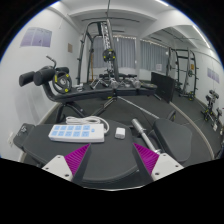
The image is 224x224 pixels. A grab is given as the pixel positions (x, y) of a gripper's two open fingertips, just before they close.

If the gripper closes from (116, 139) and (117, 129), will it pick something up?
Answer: Yes

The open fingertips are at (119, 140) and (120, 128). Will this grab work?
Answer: Yes

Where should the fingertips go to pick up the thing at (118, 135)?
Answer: [[114, 133], [126, 134]]

